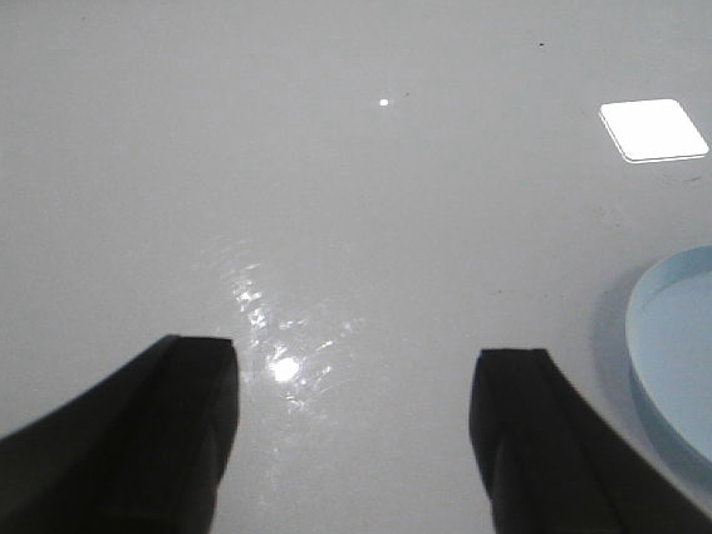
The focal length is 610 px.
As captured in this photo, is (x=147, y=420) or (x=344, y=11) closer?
(x=147, y=420)

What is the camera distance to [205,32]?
0.663m

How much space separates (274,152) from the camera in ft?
1.767

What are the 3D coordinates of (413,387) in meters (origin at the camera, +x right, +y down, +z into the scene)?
(0.037, 0.077, 0.396)

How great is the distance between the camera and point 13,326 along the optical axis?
0.431 metres

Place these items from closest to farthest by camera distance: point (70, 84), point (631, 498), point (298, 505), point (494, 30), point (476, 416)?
point (631, 498), point (476, 416), point (298, 505), point (70, 84), point (494, 30)

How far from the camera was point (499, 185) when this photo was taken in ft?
1.666

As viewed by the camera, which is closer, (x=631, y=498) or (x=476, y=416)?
(x=631, y=498)

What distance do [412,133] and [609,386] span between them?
0.274m

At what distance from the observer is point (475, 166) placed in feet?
1.718

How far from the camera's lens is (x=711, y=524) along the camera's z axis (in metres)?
0.072

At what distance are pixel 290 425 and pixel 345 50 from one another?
411mm

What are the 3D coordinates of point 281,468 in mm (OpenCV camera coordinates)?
(-43, 117, 366)

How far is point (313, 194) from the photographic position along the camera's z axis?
0.505m

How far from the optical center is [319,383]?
0.398m

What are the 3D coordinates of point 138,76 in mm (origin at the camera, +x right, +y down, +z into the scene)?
(-217, -191, 614)

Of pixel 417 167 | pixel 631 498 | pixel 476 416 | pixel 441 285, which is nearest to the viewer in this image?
pixel 631 498

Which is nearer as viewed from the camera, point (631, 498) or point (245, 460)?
point (631, 498)

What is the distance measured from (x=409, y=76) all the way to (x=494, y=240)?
0.223m

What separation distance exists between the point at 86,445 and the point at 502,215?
439 millimetres

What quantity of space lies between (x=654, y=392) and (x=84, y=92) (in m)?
0.554

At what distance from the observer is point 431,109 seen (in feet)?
1.877

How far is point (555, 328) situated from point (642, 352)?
0.181 ft
